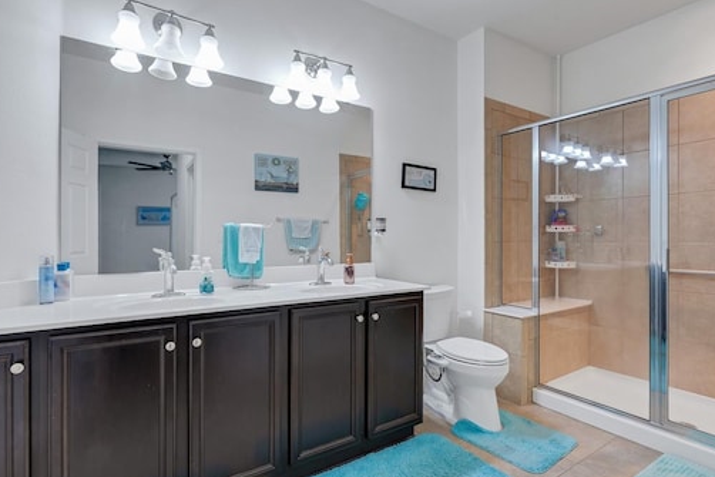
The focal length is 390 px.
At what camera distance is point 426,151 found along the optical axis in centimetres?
282

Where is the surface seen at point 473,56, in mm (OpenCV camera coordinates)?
(883, -1384, 2877)

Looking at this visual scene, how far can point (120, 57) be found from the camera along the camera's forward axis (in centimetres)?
174

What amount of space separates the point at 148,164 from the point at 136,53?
0.50 m

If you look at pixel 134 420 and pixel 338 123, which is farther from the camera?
pixel 338 123

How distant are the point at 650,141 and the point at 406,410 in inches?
83.8

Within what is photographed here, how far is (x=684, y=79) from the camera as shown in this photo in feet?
8.31

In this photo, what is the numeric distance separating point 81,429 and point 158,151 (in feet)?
3.94

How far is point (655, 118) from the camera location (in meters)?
2.20

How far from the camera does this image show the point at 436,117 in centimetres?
288

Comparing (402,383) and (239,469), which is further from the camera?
(402,383)

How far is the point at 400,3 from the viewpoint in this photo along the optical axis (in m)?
2.53

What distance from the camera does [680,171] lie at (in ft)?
8.02

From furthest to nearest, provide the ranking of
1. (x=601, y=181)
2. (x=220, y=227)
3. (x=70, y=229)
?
(x=601, y=181), (x=220, y=227), (x=70, y=229)

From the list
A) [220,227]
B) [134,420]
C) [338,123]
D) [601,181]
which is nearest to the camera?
[134,420]

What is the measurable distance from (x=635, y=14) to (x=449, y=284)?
2311 mm

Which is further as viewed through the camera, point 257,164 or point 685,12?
point 685,12

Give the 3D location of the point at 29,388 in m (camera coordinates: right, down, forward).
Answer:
(-1.01, 0.46, 1.22)

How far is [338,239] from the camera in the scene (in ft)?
7.89

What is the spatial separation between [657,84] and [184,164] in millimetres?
3162

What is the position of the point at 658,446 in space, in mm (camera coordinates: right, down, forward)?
(1615, 1111, 2041)

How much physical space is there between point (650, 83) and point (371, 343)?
2728 mm

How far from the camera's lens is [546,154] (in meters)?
2.92
